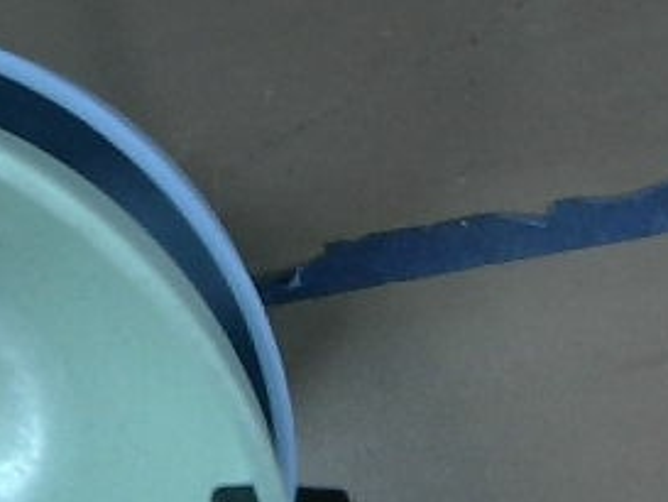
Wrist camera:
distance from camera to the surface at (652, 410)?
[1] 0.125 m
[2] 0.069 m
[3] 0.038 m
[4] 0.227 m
[4] 0.227 m

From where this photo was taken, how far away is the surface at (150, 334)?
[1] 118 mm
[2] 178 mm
[2] 178 mm

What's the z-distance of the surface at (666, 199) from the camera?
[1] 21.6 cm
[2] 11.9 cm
[1] 21.6 cm

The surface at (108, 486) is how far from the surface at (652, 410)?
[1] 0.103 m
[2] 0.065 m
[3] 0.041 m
[1] 0.103 m

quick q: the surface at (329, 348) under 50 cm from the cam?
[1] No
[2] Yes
[2] Yes

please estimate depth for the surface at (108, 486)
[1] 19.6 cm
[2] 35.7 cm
[1] 19.6 cm

